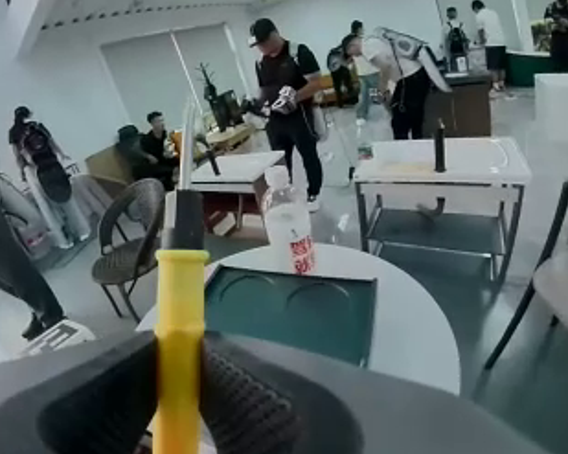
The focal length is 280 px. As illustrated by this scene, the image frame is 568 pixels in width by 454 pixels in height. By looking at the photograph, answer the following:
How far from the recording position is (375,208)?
162.6cm

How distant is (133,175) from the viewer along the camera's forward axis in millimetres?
3471

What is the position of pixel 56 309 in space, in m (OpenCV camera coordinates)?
(-1.290, 0.544, 1.244)

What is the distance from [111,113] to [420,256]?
12.957 ft

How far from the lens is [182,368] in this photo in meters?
0.101

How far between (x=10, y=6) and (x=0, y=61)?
2.300 ft

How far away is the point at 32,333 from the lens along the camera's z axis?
1280 millimetres

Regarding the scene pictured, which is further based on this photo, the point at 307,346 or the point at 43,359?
the point at 307,346

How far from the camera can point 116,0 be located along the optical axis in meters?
2.502

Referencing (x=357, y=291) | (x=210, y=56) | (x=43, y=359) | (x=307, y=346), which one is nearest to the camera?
(x=43, y=359)

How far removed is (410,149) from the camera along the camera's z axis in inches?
52.20

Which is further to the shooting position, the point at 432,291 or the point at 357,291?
the point at 432,291

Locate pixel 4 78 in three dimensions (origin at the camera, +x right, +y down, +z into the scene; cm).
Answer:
(-314.3, -176.9, 184.8)

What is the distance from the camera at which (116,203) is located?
134.9 centimetres

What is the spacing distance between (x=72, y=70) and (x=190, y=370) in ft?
13.828

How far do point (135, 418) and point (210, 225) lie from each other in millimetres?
2118

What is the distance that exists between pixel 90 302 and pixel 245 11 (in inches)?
233.69

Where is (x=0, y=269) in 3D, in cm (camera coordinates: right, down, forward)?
(-140.2, 27.2, 93.1)

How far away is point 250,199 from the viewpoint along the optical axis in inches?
72.22

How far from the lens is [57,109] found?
251.4 cm

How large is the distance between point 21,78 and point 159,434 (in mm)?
4034

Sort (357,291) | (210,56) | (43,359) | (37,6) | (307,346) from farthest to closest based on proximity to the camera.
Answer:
1. (210,56)
2. (37,6)
3. (357,291)
4. (307,346)
5. (43,359)

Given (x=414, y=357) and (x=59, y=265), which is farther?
(x=59, y=265)
